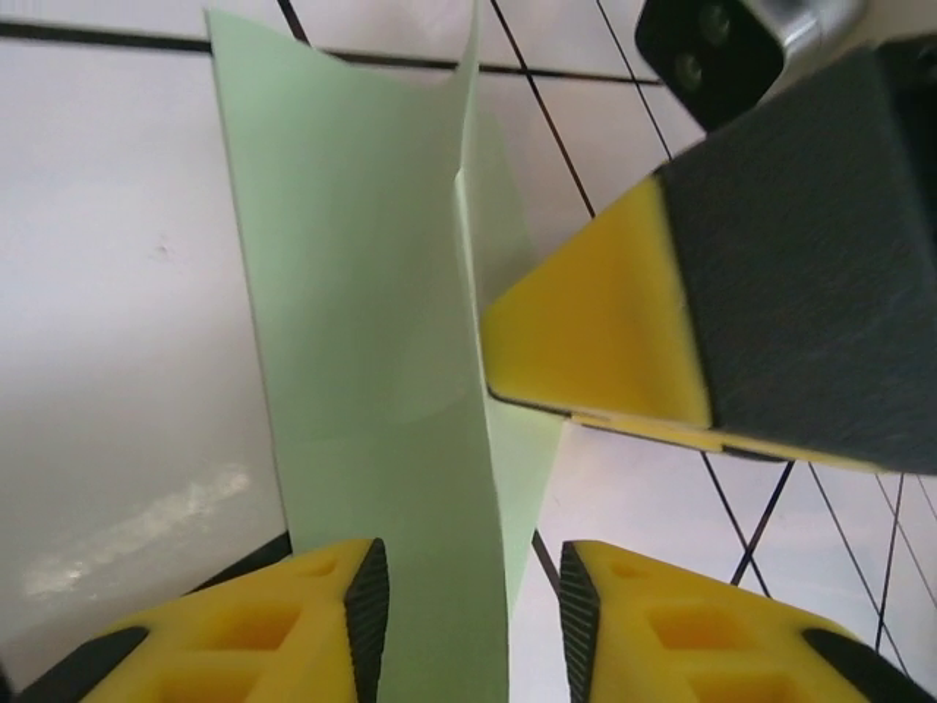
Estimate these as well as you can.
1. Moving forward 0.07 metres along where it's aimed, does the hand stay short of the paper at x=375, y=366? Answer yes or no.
No.
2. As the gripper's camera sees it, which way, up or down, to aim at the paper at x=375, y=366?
up
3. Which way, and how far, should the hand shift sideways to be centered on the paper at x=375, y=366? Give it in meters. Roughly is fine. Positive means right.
-0.02
